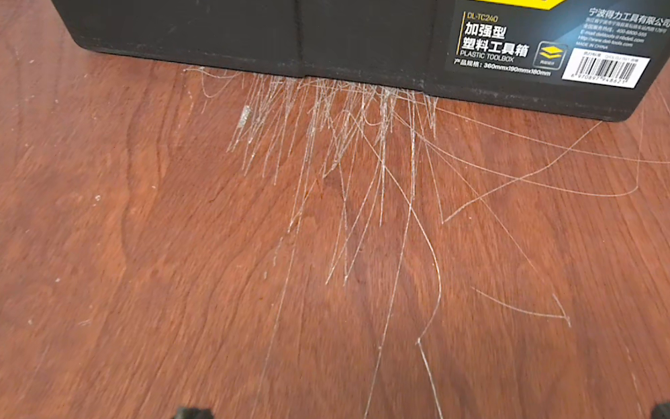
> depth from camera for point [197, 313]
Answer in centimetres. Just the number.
18.9
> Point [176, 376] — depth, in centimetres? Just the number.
17.7
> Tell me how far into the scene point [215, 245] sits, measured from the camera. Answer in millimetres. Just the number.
205
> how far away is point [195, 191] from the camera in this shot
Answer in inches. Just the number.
8.7
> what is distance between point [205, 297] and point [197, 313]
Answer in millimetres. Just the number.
6
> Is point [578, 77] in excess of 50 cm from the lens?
No.
